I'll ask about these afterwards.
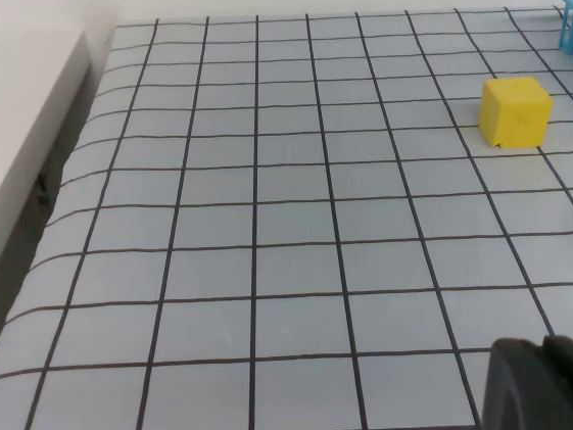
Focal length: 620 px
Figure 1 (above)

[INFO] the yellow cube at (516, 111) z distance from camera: 44.3 cm
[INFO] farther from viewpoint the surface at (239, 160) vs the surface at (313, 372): the surface at (239, 160)
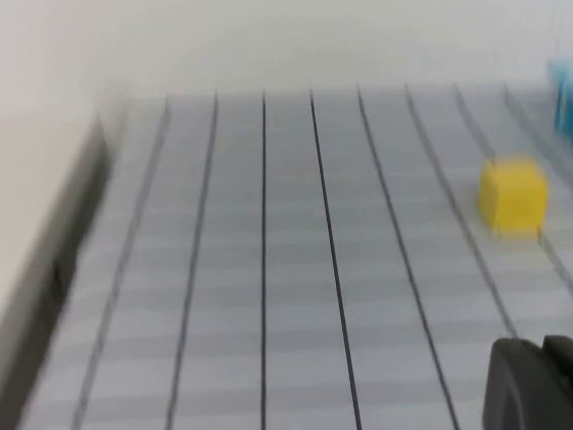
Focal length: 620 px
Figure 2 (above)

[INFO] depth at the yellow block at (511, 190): 45.7 cm
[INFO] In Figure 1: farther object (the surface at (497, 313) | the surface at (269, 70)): the surface at (269, 70)
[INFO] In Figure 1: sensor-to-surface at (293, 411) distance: 29.2 cm
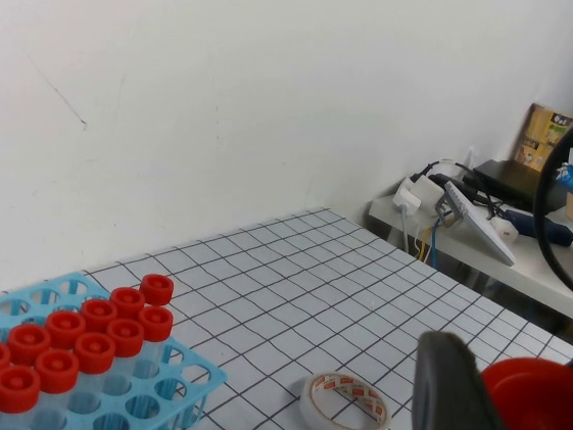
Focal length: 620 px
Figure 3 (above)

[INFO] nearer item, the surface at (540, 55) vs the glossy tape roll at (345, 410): the glossy tape roll at (345, 410)
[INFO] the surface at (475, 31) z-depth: 120.4 cm
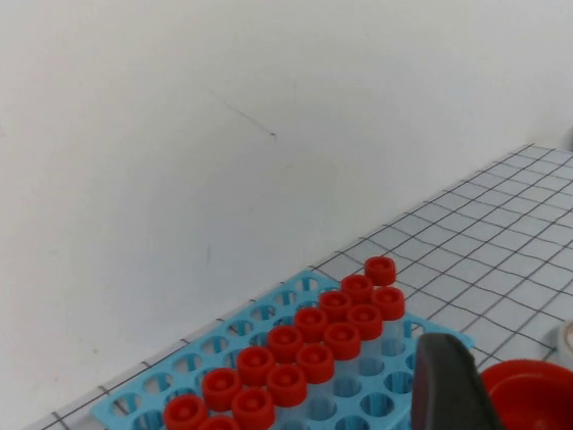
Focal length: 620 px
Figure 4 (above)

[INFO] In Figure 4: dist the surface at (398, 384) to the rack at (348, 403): 5.7 cm
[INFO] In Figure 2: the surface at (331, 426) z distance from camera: 33.5 cm
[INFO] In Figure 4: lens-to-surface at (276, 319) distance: 59.6 cm
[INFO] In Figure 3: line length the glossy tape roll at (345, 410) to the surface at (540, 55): 128.2 cm
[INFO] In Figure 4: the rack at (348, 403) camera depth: 46.3 cm
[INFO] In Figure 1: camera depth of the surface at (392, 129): 49.3 cm
